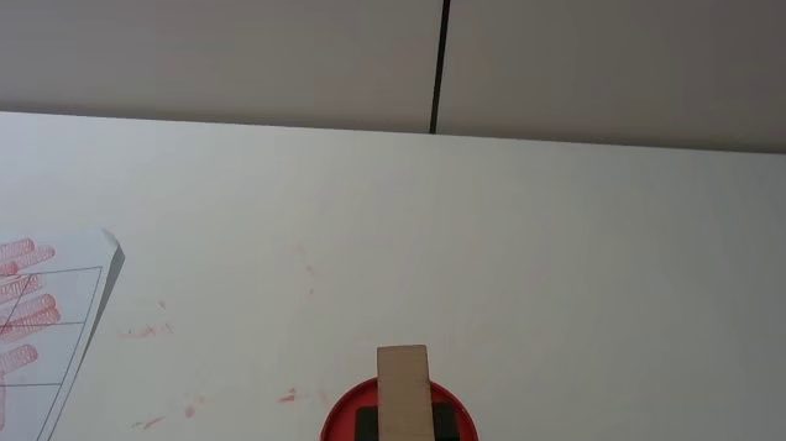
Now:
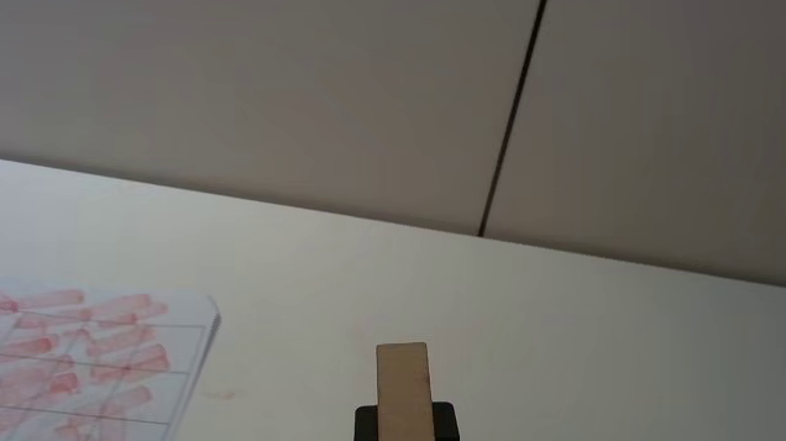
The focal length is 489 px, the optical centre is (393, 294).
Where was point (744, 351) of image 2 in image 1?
[727, 216]
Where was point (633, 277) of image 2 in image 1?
[600, 153]
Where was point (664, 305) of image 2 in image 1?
[636, 179]
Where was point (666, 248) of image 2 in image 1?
[634, 116]
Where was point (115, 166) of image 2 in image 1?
out of view
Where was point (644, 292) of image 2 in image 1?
[613, 167]
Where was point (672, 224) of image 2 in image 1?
[639, 84]
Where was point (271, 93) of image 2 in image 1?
out of view
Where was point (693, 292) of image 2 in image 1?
[667, 161]
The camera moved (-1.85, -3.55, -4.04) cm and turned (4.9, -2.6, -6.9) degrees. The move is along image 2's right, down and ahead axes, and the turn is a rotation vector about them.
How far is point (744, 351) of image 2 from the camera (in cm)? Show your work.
Match in image 1: (727, 216)
Lens distortion: small
With the camera's turn undone = (727, 216) rotated by (-4.9, 2.6, 6.9) degrees = (763, 299)
Disparity in y = 299 - 351 = -52 px
Pixels from centre = 299 - 294 = 5 px
Depth = (focal length * move down - pixels from centre * move ahead) / disparity = (489 * (-3.55) - 5 * (-4.04)) / (-52) = (-1735.95 - (-20.2)) / (-52) = -1715.75 / (-52) = 33.0 cm
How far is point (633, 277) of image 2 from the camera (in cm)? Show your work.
Match in image 1: (600, 153)
Lens distortion: small
With the camera's turn undone = (600, 153) rotated by (-4.9, 2.6, 6.9) degrees = (636, 222)
Disparity in y = 222 - 277 = -55 px
Pixels from centre = 222 - 294 = -72 px
Depth = (focal length * move down - pixels from centre * move ahead) / disparity = (489 * (-3.55) - (-72) * (-4.04)) / (-55) = (-1735.95 - 290.88) / (-55) = -2026.83 / (-55) = 36.9 cm
